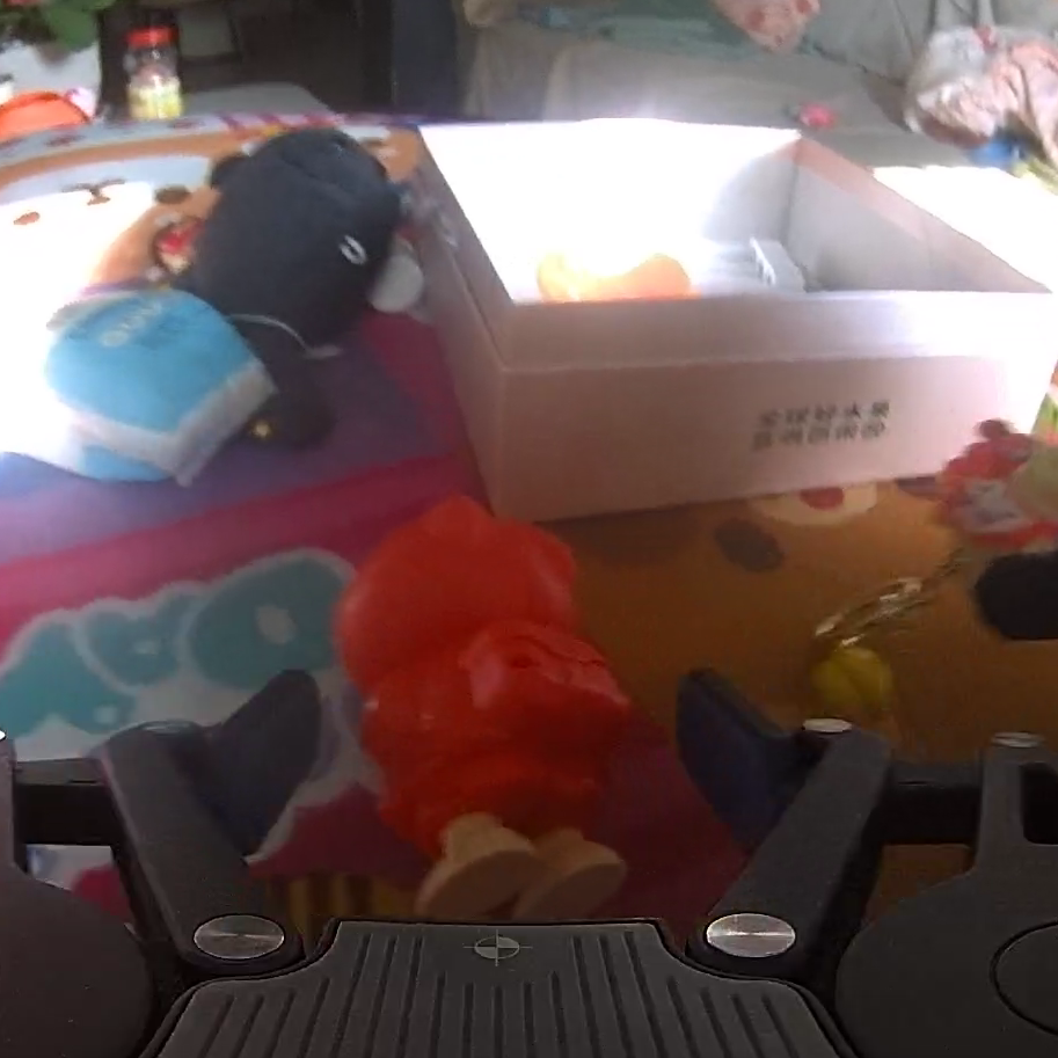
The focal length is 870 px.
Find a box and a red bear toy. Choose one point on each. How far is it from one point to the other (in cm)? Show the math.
Box: at (911, 335), depth ≈ 23.7 cm
Red bear toy: at (493, 722), depth ≈ 13.8 cm
Offset across the image ≈ 15.0 cm
Depth offset = 23.7 − 13.8 = 9.9 cm
Straight-line distance = √(offset across the image² + depth offset²) = √(15.0² + 9.9²) = 18.0 cm
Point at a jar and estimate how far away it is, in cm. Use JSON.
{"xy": [152, 63], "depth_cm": 109.0}
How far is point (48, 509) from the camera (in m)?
0.249
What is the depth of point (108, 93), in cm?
114.8
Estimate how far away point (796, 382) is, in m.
0.235
